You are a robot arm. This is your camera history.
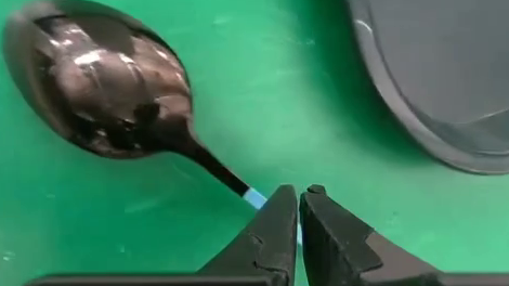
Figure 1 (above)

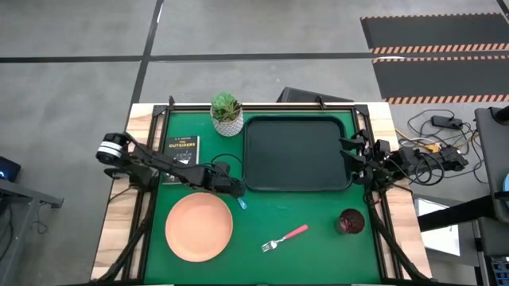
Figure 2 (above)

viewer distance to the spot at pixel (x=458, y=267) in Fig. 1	17.7 centimetres
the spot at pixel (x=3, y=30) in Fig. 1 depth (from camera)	11.1 centimetres
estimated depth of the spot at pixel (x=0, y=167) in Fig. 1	11.6 centimetres
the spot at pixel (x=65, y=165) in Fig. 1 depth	12.1 centimetres
